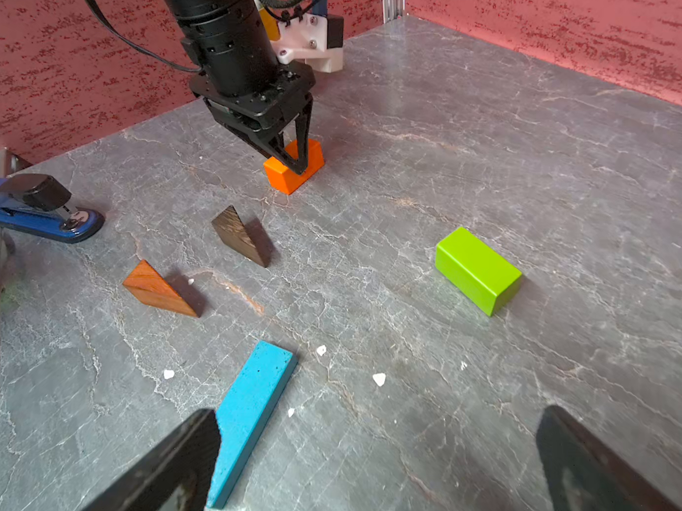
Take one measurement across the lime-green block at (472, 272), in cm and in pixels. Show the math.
Real span: about 3.7 cm
Edges: (459, 288), (493, 250)
Apparent span = sqrt((493 - 459)^2 + (288 - 250)^2) = 51 px
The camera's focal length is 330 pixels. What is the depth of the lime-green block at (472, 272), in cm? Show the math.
Distance = focal length * real span / apparent span = 330 * 3.7 / 51 = 23.9 cm
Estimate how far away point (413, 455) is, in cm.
20.3
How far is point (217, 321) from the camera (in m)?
0.274
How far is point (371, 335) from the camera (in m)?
0.254
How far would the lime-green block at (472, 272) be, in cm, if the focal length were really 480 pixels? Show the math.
Distance = focal length * real span / apparent span = 480 * 3.7 / 51 = 34.8 cm
